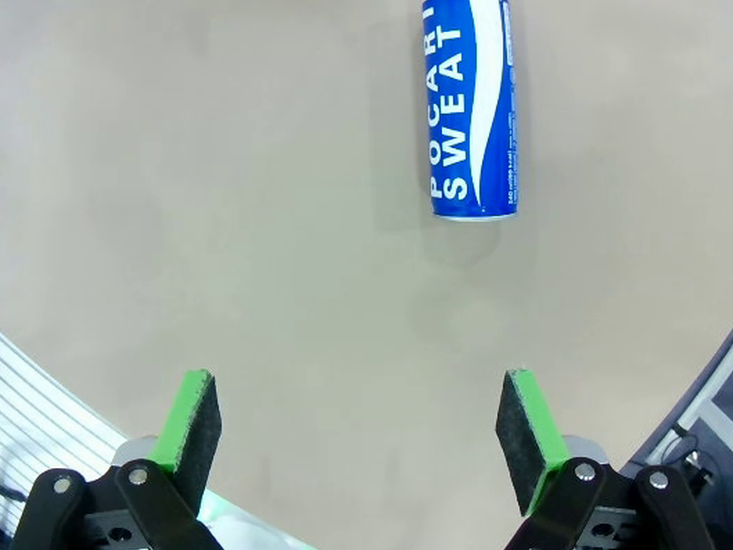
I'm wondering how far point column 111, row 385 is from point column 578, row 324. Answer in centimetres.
approximately 36.7 centimetres
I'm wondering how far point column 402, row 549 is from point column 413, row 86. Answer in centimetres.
approximately 37.5 centimetres
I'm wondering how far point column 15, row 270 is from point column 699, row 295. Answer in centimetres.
approximately 55.1 centimetres
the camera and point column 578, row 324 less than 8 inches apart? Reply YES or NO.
NO
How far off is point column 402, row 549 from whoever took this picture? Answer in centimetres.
approximately 39.6 centimetres
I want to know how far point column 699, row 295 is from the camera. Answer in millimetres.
approximately 327 millimetres
